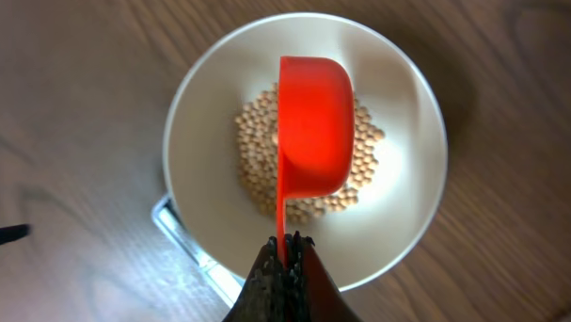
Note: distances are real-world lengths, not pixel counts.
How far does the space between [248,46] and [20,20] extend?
29.9 centimetres

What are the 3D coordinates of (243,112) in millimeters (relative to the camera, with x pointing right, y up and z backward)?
(-34, 39, -244)

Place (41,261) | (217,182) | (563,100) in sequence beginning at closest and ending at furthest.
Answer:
(217,182) → (563,100) → (41,261)

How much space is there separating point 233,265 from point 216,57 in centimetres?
13.0

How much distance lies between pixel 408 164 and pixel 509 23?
16.5 centimetres

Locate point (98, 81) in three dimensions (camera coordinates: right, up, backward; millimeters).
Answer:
(-193, 82, -307)

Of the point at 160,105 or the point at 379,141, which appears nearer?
the point at 379,141

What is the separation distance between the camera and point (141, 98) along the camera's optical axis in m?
0.30

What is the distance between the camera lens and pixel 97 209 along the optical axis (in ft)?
1.03

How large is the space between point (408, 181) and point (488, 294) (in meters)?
0.15

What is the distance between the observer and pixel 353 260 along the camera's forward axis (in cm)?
19.8

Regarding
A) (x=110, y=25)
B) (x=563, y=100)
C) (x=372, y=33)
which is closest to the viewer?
(x=372, y=33)

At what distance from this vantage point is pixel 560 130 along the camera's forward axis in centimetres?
25.4

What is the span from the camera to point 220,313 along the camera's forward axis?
11.86 inches

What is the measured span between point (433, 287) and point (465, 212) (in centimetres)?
7.2

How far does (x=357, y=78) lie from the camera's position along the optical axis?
212 mm

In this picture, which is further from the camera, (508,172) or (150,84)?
(150,84)

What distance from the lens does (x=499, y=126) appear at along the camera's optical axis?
0.26 meters

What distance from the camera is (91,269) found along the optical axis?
31.9cm

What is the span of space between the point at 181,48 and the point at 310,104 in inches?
9.69

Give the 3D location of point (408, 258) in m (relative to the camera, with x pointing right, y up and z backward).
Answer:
(0.110, -0.087, -0.275)

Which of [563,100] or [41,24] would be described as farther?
[41,24]

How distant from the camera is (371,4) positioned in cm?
26.8
